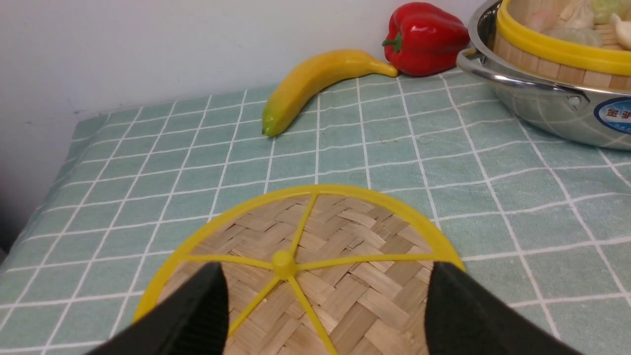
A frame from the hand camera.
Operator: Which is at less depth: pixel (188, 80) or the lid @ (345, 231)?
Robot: lid @ (345, 231)
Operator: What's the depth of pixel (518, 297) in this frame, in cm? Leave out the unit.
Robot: 24.6
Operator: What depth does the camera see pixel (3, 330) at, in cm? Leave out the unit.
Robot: 29.4
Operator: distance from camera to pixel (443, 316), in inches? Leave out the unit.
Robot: 4.1
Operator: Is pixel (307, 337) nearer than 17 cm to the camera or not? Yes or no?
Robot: No.
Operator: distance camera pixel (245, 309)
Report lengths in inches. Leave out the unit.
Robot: 10.5
